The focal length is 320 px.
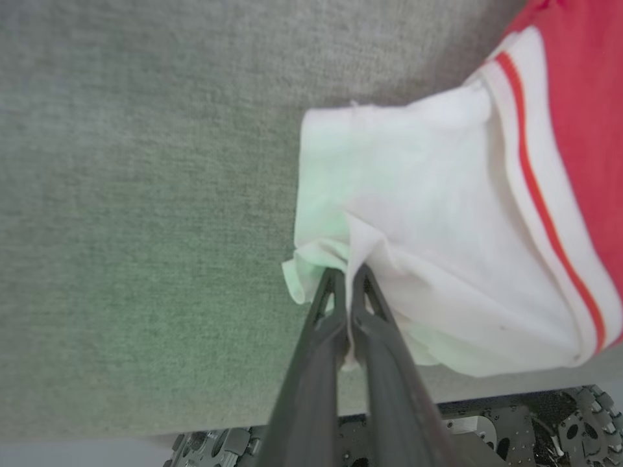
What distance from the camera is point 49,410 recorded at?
111 mm

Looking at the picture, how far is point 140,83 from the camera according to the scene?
82 mm

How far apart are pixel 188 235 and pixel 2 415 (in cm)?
8.7

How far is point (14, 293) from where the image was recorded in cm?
9.2

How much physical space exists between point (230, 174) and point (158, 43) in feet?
0.12

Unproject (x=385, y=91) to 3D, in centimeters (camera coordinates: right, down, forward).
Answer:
(2.3, -4.4, 9.5)

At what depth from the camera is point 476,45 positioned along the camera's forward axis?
94mm

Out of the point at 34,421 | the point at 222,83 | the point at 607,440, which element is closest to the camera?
the point at 222,83

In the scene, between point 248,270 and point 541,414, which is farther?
point 541,414

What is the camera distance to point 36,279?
9.2cm

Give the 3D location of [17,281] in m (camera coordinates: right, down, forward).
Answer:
(-0.078, 0.013, 0.091)

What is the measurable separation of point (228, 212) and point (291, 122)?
0.105 feet

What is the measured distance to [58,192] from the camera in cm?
8.6

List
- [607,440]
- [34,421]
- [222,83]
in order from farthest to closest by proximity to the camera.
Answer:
[607,440] → [34,421] → [222,83]

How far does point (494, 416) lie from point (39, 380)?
47.2 cm

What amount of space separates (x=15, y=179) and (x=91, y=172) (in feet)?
0.06

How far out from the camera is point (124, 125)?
0.09m

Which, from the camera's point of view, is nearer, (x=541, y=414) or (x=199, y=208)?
(x=199, y=208)

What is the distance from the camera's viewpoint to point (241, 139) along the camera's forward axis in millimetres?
91

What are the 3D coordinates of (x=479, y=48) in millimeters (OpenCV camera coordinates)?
(54, -60, 94)

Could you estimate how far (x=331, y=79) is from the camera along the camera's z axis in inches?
3.56
